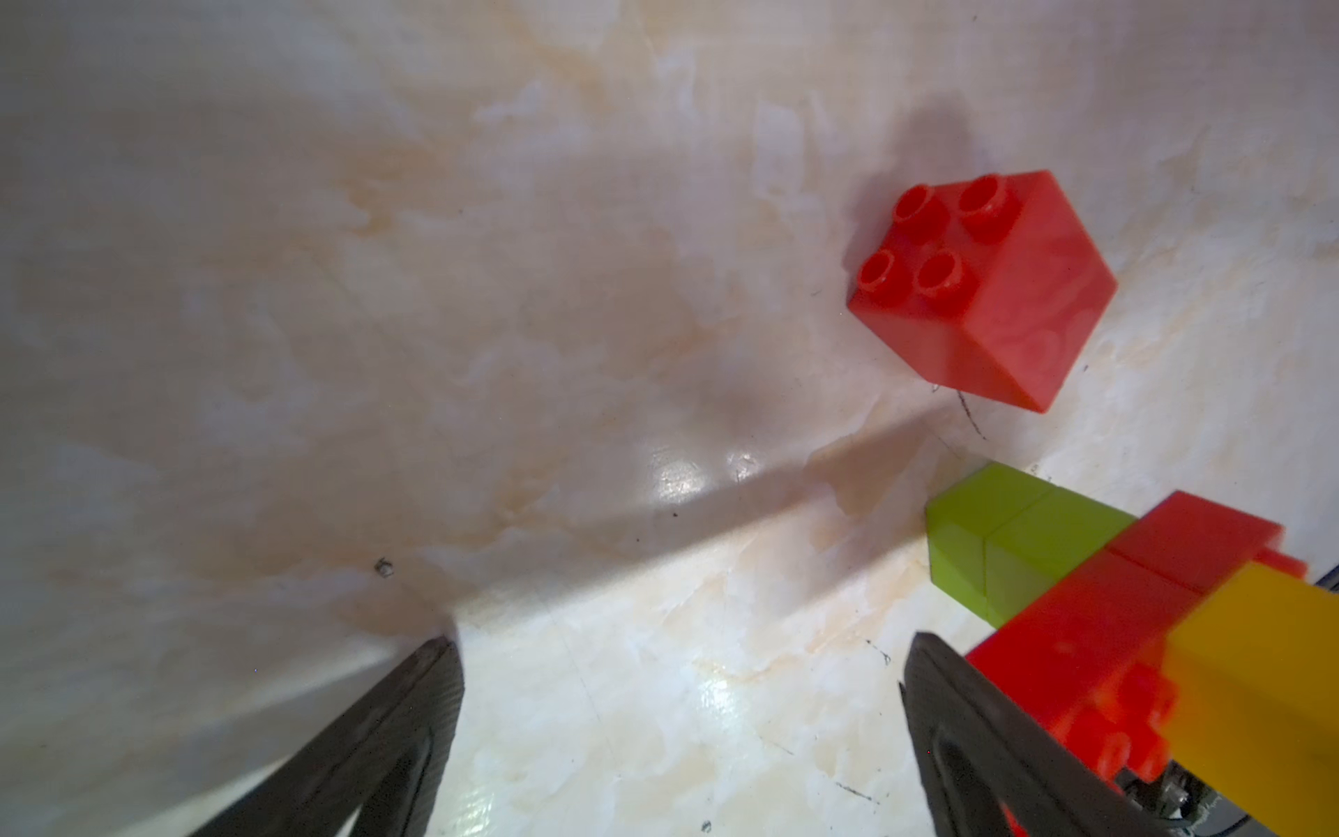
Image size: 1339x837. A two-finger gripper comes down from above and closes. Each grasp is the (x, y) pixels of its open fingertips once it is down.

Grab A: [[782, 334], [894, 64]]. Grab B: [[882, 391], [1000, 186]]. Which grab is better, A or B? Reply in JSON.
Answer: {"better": "B", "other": "misses"}

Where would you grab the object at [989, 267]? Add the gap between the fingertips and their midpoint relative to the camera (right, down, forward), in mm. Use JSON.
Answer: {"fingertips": [[859, 421], [1018, 150]], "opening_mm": 74, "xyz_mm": [66, -27, 117]}

